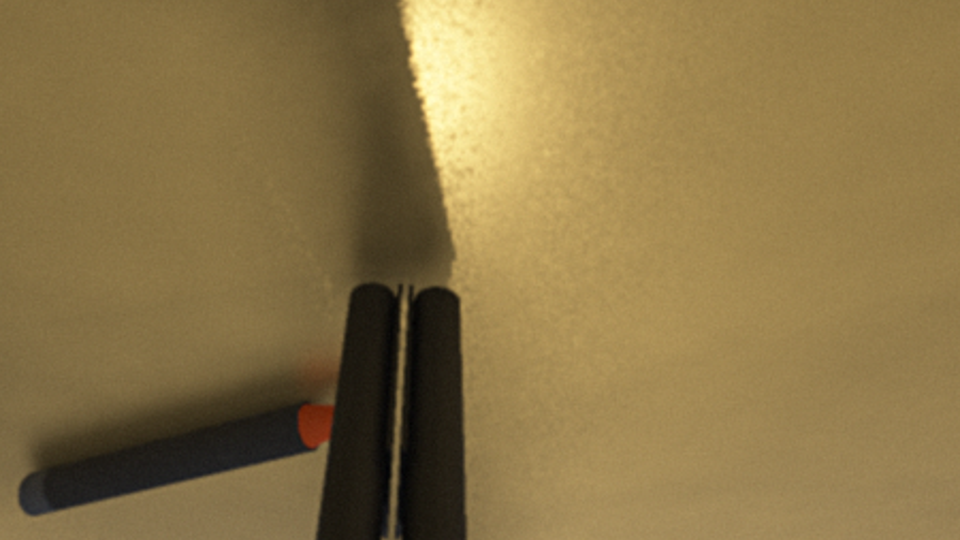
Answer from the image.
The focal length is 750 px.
### How far laterally do the gripper fingers have to travel to be aligned with the marker @ (178, 457) (cm)? A rough figure will do. Return JSON. Positive means right.
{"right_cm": -5}

### How far is pixel (839, 353) from the end effector fingertips (cm)? A rough figure will do. Return JSON.
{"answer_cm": 11}

